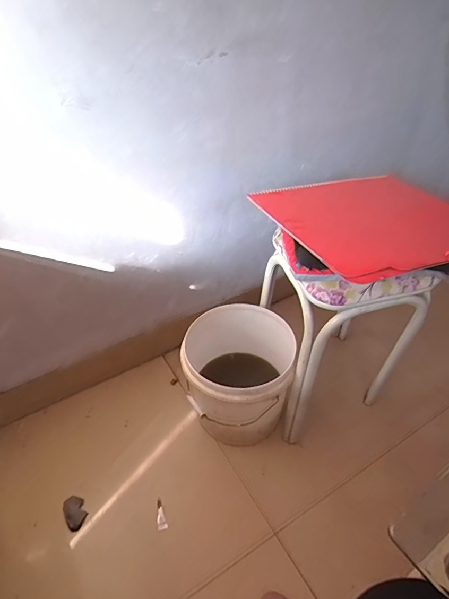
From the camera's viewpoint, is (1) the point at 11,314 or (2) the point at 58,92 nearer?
(2) the point at 58,92

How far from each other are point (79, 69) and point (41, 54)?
0.061 m

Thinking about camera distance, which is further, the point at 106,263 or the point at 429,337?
the point at 429,337

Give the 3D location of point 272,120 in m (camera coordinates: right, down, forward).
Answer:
(0.109, -0.410, 0.894)

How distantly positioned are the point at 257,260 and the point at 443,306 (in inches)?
33.46

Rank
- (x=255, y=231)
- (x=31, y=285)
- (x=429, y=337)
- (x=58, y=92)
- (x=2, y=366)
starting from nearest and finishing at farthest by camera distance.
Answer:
(x=58, y=92), (x=31, y=285), (x=2, y=366), (x=255, y=231), (x=429, y=337)

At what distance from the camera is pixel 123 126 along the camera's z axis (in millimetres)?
773

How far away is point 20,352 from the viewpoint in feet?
3.177

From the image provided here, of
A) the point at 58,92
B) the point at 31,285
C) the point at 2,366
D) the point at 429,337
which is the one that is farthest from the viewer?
the point at 429,337

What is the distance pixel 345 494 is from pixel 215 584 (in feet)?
1.092

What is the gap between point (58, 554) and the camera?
0.795 metres

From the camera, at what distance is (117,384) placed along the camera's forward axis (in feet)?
3.647

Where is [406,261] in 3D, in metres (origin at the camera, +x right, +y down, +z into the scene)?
(0.516, -0.109, 1.106)

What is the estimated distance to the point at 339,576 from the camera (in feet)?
2.457

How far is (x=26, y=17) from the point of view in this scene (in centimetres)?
61.1

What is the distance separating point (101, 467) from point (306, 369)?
546 mm

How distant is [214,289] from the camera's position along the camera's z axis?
1.149 meters

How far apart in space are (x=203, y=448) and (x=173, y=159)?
68.6 centimetres

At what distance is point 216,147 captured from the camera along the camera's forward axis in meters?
0.869

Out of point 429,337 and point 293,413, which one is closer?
point 293,413

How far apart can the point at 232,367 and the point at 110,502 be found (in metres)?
0.419

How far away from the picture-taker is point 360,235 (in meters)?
1.101

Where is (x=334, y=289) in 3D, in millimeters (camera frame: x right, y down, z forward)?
(196, -18, 692)
